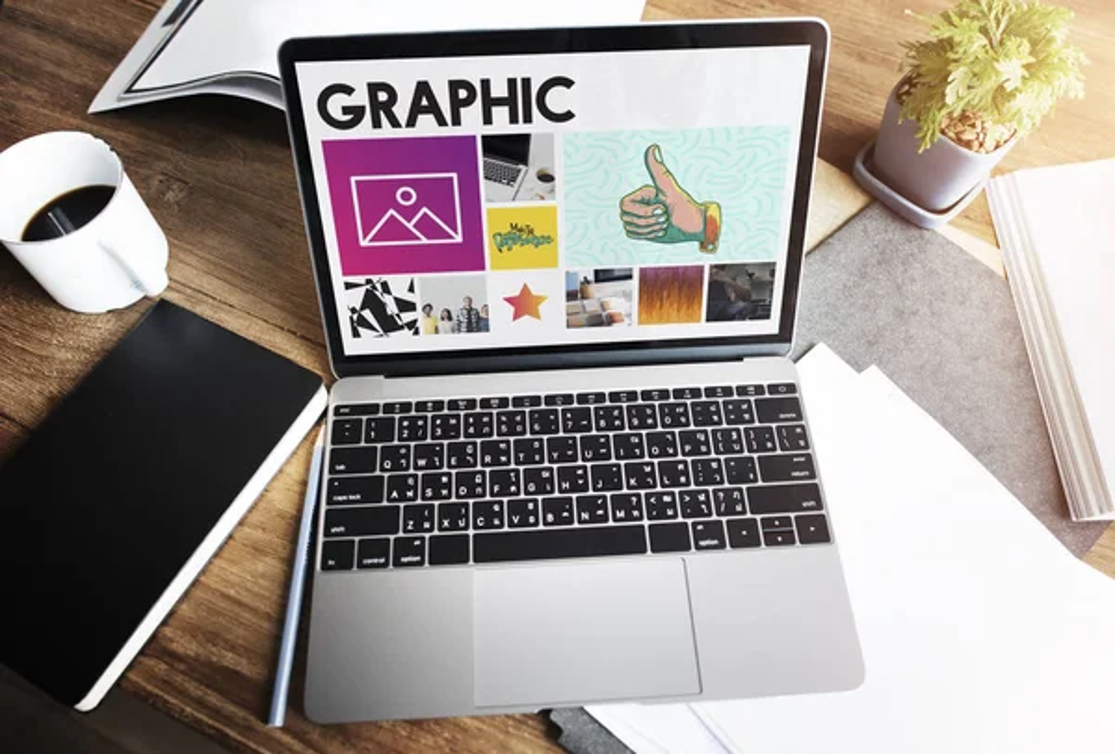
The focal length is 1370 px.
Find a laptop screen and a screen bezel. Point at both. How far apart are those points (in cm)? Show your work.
Laptop screen: at (554, 194), depth ≈ 75.6 cm
Screen bezel: at (547, 49), depth ≈ 71.7 cm
Offset in the image plane ≈ 7.1 cm
Depth offset = 75.6 - 71.7 = 3.9 cm
Distance = sqrt(offset in the image plane^2 + depth offset^2) = sqrt(7.1^2 + 3.9^2) = 8.1 cm
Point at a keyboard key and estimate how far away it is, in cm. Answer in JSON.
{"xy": [560, 543], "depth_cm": 73.6}
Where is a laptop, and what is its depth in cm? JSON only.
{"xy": [565, 372], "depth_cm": 79.1}
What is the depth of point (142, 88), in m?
0.89
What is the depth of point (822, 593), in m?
0.73
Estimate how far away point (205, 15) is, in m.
0.90
